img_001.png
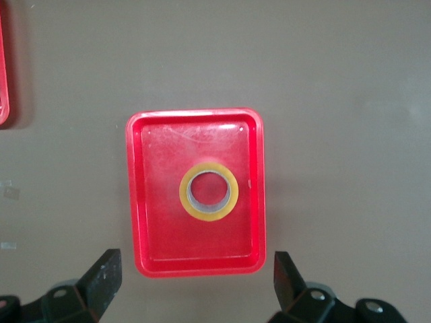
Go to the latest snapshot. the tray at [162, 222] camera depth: 21.5 inches
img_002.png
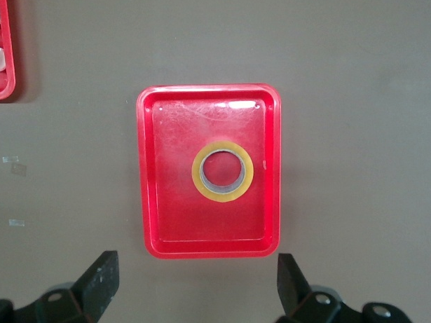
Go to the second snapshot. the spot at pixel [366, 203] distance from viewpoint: 21.7 inches
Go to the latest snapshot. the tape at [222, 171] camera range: 21.4 inches
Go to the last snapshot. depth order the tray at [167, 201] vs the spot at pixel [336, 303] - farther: The tray at [167, 201]
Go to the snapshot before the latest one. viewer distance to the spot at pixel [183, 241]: 21.7 inches
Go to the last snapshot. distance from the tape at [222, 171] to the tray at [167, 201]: 5.0 inches
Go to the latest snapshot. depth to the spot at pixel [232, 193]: 19.6 inches
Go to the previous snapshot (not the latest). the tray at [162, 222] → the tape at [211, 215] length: 4.7 inches
